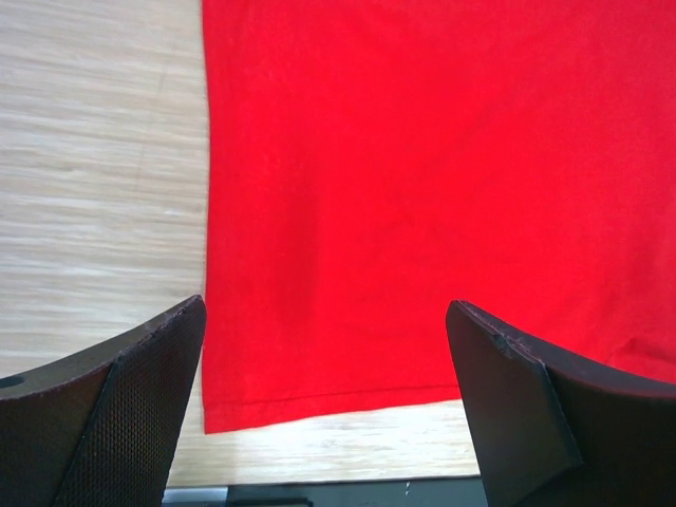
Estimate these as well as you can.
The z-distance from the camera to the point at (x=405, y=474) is 36.2 centimetres.
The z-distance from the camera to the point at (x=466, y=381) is 12.9 centimetres.
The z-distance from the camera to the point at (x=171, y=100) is 33.6 centimetres.
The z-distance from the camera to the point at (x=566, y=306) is 40.3 centimetres.
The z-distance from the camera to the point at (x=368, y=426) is 35.7 centimetres.
